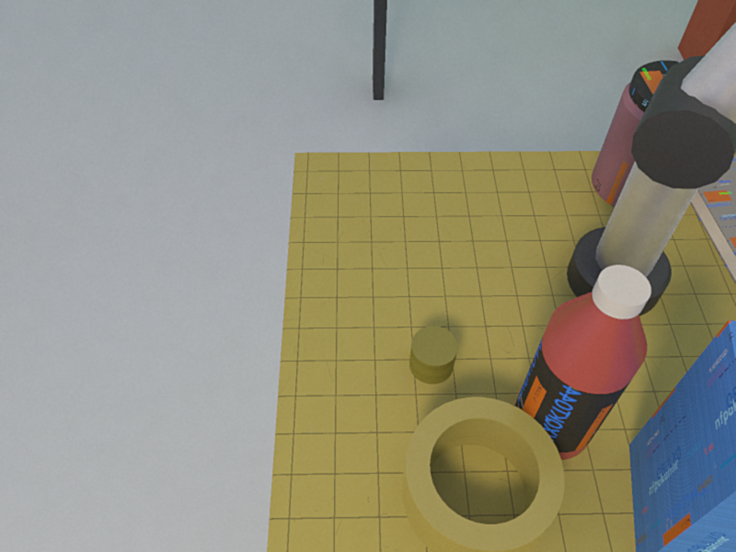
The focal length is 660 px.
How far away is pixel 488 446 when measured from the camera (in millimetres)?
519

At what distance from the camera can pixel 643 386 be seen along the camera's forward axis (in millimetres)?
554

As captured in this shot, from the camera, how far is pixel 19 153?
1.948 meters

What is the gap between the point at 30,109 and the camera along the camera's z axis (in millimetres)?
2068

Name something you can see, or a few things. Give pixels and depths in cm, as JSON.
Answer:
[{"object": "bottle", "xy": [587, 359], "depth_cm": 41.0}, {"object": "cylinder", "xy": [432, 354], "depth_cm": 53.5}]

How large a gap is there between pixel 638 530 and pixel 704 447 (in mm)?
118

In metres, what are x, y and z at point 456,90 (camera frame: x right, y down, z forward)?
(0.287, -0.599, 2.147)

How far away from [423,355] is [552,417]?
11.4cm

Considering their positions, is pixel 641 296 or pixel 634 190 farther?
pixel 634 190

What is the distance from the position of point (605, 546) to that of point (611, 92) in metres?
1.949

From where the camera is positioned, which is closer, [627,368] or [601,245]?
[627,368]

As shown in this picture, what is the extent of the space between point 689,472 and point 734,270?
29.2 cm

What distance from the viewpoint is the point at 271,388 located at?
4.888 ft

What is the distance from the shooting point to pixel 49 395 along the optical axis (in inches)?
58.06

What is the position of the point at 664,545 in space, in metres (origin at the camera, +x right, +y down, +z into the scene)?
(0.190, 0.172, 0.424)

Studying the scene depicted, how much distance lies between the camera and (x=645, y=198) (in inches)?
19.91

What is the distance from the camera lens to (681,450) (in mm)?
420

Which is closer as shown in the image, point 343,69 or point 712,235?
point 712,235
